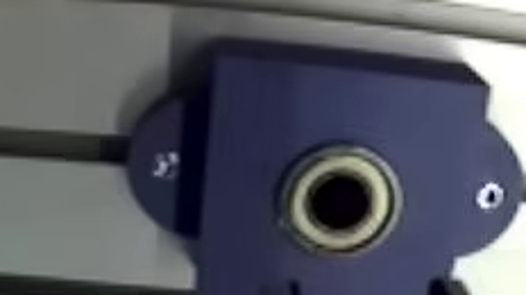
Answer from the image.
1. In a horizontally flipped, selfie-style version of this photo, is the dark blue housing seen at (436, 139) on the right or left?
Left.
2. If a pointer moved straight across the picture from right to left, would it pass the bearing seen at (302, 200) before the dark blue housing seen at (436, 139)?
No.
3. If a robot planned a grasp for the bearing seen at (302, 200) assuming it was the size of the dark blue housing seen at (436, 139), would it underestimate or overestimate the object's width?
Overestimate.
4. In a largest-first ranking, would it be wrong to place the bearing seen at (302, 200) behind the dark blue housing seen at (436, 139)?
No.
